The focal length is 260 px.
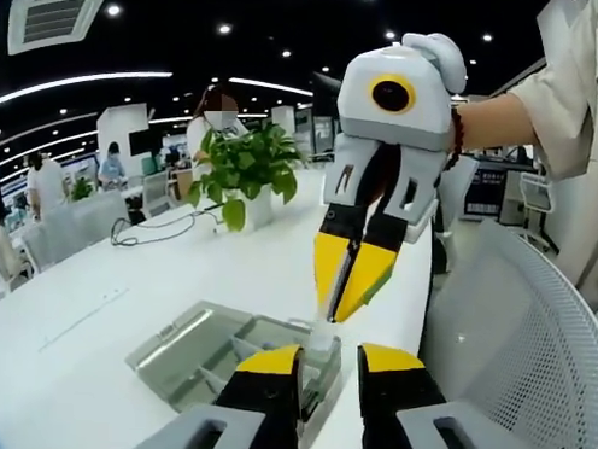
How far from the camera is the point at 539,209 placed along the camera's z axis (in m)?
1.463

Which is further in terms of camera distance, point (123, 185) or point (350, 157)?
point (123, 185)

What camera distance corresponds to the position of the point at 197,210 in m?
1.119

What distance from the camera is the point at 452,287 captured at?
0.290 m

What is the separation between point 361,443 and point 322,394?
6.6 cm

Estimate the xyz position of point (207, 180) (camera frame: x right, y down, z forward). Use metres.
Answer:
(-0.269, -0.129, 0.707)

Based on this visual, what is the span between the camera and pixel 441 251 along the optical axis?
1120 mm

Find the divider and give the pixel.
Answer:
(322, 334)

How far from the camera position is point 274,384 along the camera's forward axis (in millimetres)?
75

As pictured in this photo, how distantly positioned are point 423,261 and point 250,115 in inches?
241.95

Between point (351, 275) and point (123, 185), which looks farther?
point (123, 185)

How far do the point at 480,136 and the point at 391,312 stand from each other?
0.270m

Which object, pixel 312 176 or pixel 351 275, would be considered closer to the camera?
pixel 351 275

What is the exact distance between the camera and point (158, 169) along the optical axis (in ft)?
11.852

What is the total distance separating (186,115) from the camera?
5.396 m

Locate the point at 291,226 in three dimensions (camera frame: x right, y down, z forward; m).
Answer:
(-0.024, 0.005, 0.765)

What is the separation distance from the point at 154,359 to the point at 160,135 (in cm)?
417.0

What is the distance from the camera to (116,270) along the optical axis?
0.579m
